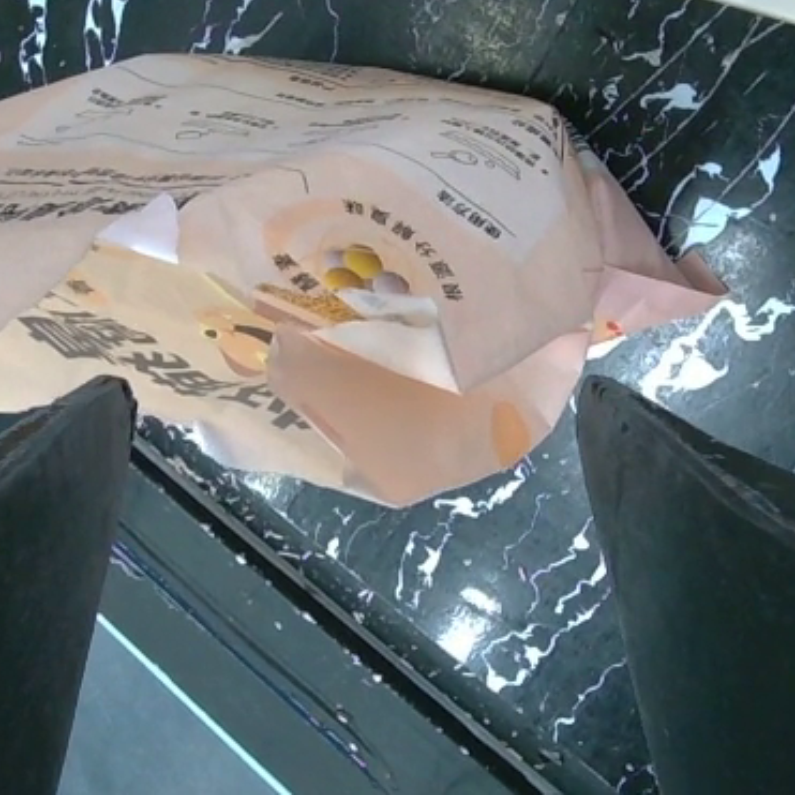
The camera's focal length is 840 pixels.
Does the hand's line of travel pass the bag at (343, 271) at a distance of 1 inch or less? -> yep
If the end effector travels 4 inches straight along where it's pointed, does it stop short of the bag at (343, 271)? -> nope
